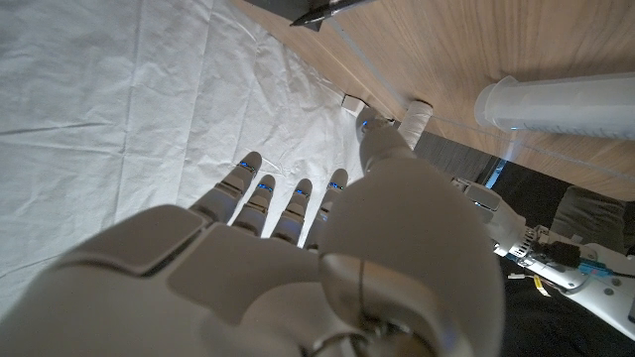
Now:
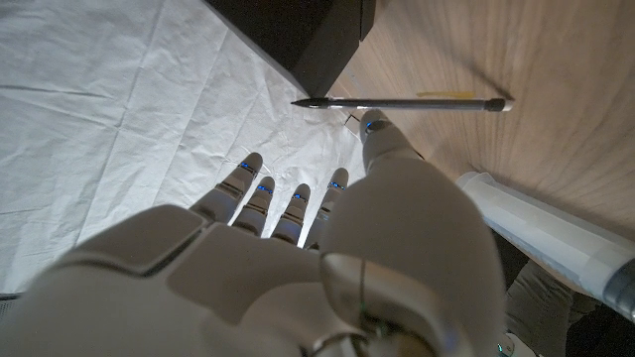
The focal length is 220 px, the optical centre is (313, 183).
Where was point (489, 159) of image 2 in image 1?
[511, 51]
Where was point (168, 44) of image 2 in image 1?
[153, 56]
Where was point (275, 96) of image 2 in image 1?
[267, 90]
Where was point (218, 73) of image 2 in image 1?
[208, 77]
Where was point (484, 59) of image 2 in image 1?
out of view
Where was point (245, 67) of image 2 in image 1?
[232, 66]
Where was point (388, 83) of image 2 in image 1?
[382, 13]
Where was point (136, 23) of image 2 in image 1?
[119, 41]
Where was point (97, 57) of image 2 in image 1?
[89, 84]
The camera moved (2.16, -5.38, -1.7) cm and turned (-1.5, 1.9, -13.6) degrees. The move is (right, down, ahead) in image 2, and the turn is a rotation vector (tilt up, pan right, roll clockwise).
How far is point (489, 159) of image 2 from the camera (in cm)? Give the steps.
In image 1: (511, 51)
Lens distortion: small, but non-square pixels can throw off triangulation
Estimated depth ≈ 24.2 cm
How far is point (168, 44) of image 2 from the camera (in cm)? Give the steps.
In image 1: (153, 56)
Lens distortion: small, but non-square pixels can throw off triangulation
Estimated depth ≈ 41.7 cm
